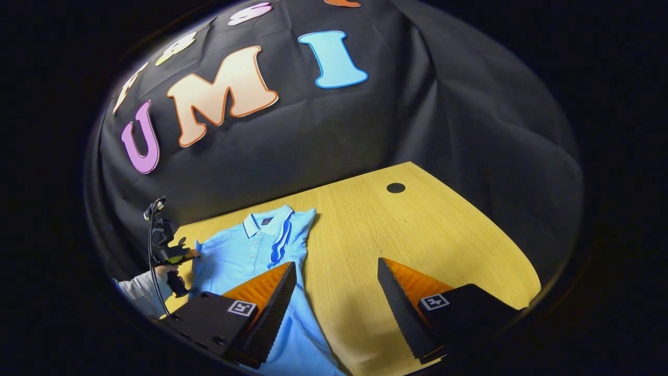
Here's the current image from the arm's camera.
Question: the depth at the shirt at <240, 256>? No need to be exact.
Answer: 0.34 meters

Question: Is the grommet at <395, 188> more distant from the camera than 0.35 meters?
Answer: yep

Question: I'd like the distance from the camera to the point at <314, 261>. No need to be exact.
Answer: 0.30 meters

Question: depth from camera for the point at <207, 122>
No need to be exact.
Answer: 0.36 meters

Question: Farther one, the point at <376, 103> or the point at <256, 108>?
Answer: the point at <376, 103>

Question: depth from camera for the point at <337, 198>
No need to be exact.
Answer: 0.48 meters

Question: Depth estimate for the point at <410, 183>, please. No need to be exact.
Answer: 0.45 meters

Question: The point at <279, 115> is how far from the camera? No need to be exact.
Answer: 0.42 meters

